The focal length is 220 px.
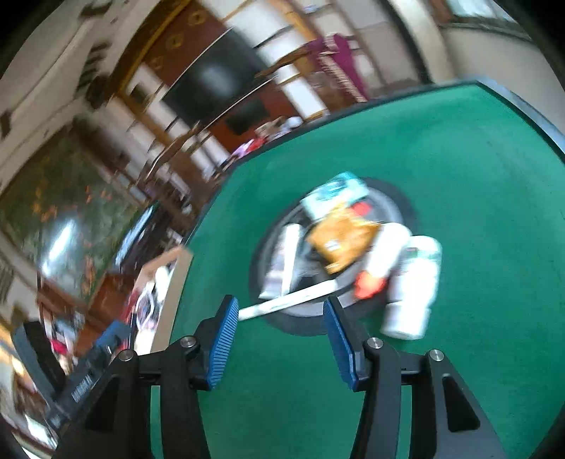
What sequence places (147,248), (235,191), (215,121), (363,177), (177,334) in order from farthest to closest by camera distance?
(215,121) → (147,248) → (235,191) → (177,334) → (363,177)

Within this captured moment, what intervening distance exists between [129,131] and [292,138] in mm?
3058

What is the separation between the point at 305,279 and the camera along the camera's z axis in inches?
9.58

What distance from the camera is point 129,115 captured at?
6.835 feet

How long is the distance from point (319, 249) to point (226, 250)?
0.663 feet

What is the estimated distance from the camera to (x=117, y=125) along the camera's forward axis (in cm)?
221.6

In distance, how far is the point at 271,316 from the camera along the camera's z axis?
242 millimetres

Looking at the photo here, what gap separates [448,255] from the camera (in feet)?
0.510

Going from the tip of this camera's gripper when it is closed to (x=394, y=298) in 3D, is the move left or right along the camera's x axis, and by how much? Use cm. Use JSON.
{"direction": "right", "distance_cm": 8.9}

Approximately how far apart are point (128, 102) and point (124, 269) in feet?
7.551

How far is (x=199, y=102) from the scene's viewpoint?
6.158 feet

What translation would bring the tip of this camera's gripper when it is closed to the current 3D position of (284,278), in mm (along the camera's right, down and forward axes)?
(5, 3, 126)

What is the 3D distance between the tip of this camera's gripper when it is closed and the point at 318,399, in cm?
10.7

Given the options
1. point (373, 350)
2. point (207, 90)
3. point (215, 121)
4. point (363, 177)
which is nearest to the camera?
point (373, 350)

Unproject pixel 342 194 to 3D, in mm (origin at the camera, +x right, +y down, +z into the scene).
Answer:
(81, -64, 262)

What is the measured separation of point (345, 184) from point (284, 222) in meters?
0.116

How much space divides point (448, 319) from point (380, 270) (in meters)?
0.077

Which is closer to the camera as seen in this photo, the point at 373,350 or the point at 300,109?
the point at 373,350

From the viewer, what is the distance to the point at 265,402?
0.578 ft

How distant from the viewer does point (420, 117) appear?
293 mm

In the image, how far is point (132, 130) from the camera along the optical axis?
89.95 inches

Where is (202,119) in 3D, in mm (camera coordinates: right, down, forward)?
(-872, -1415, 2067)

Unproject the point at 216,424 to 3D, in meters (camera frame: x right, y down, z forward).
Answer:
(-0.073, 0.213, 0.182)

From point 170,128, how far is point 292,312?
2.995m

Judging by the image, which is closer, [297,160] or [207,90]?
[297,160]

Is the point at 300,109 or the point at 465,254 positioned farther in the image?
the point at 300,109

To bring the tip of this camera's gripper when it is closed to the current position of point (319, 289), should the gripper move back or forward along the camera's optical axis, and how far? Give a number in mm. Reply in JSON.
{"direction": "forward", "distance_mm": 90}
